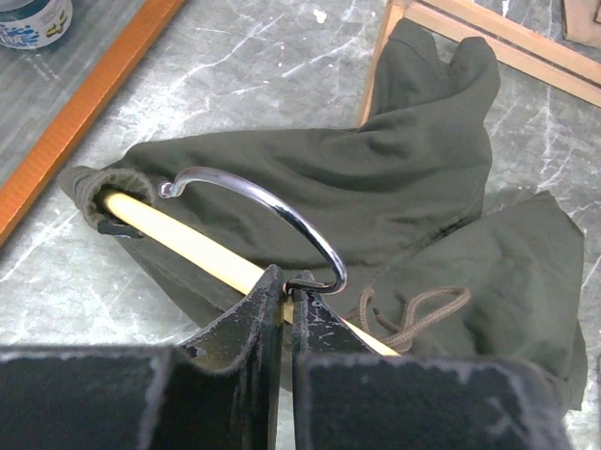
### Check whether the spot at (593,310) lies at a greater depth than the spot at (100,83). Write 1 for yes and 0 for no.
1

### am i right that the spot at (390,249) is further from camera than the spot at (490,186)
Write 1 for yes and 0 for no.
0

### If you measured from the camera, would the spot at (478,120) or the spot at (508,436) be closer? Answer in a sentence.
Of the spot at (508,436) and the spot at (478,120), the one nearer the lens is the spot at (508,436).

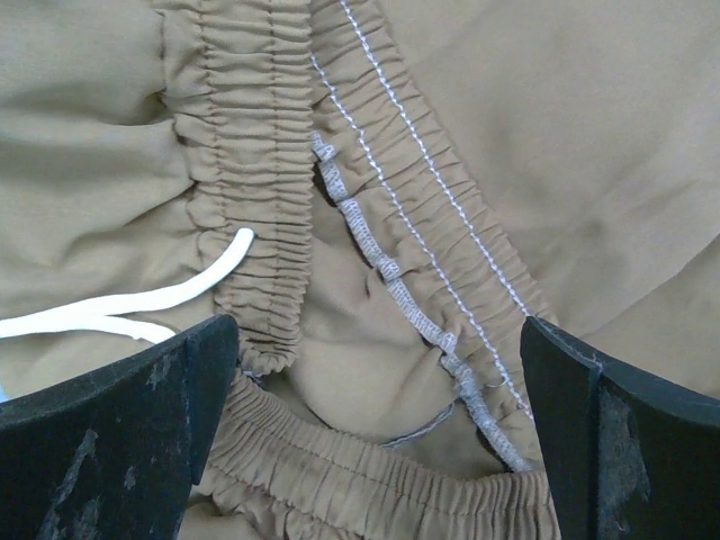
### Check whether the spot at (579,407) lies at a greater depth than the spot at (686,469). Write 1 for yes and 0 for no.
1

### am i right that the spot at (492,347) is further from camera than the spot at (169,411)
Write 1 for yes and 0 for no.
1

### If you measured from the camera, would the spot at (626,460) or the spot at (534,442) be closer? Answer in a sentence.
Of the spot at (534,442) and the spot at (626,460), the one nearer the lens is the spot at (626,460).

